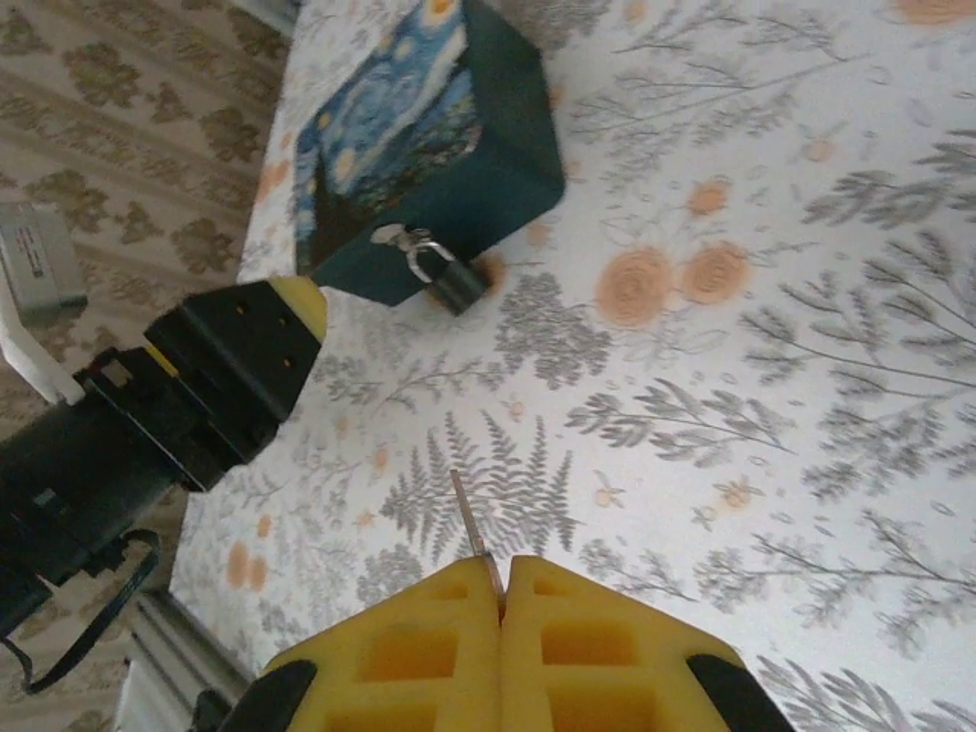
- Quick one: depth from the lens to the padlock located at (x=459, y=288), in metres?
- 0.362 m
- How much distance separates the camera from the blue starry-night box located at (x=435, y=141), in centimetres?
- 31.1 cm
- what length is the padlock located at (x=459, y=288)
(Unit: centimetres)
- 5.0 cm
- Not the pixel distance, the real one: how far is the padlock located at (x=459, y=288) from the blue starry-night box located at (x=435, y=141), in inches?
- 3.5 in
